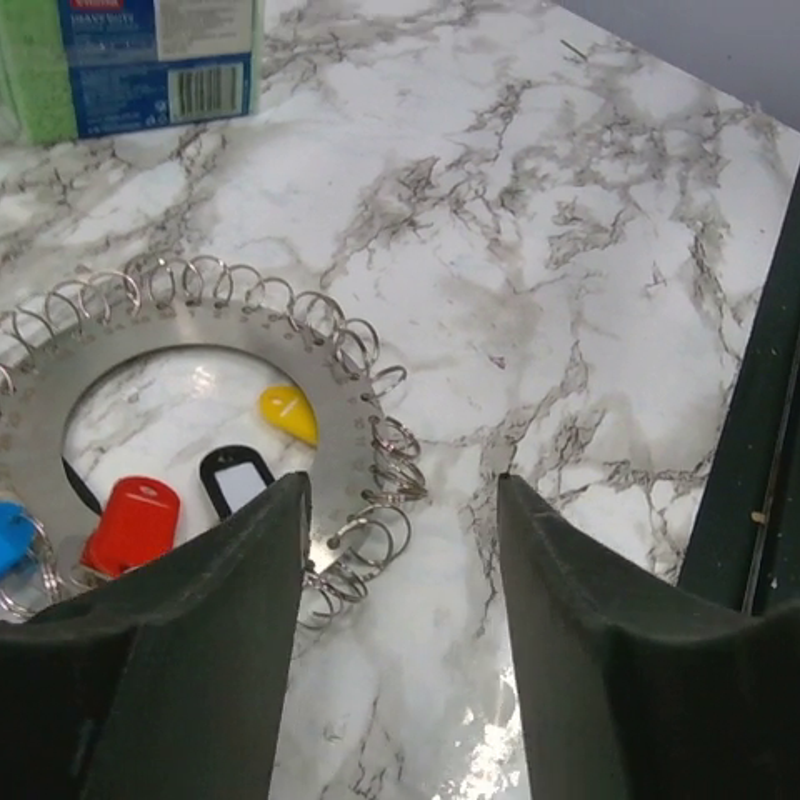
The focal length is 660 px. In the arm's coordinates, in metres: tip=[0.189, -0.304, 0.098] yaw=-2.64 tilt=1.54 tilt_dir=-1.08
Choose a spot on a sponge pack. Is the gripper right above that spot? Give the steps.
Sponge pack: pixel (80, 67)
Going straight down, the gripper lands at: (348, 622)
Error right in the picture ≈ -0.145 m
Error up in the picture ≈ 0.222 m
Picture right, in the arm's axes = (cos(yaw), sin(yaw)) = (cos(-2.64), sin(-2.64)) = (-0.877, -0.481)
Picture up, in the arm's axes = (-sin(yaw), cos(yaw)) = (0.481, -0.877)
Move = error right · picture right + error up · picture up = -0.145 · (-0.877, -0.481) + 0.222 · (0.481, -0.877) = (0.234, -0.125) m
New position = tip + move = (0.189, -0.304) + (0.234, -0.125) = (0.423, -0.429) m
Length of the move = √(0.234² + (-0.125)²) = 0.265 m
Lined up (within 0.02 m)? 0.265 ≥ 0.02, so no
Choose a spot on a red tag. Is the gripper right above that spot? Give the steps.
Red tag: pixel (139, 520)
Going straight down, the gripper lands at: (348, 622)
Error right in the picture ≈ -0.070 m
Error up in the picture ≈ 0.020 m
Picture right, in the arm's axes = (cos(yaw), sin(yaw)) = (cos(-2.64), sin(-2.64)) = (-0.877, -0.481)
Picture up, in the arm's axes = (-sin(yaw), cos(yaw)) = (0.481, -0.877)
Move = error right · picture right + error up · picture up = -0.070 · (-0.877, -0.481) + 0.020 · (0.481, -0.877) = (0.071, 0.016) m
New position = tip + move = (0.189, -0.304) + (0.071, 0.016) = (0.260, -0.288) m
Length of the move = √(0.071² + 0.016²) = 0.073 m
Lined up (within 0.02 m)? 0.073 ≥ 0.02, so no
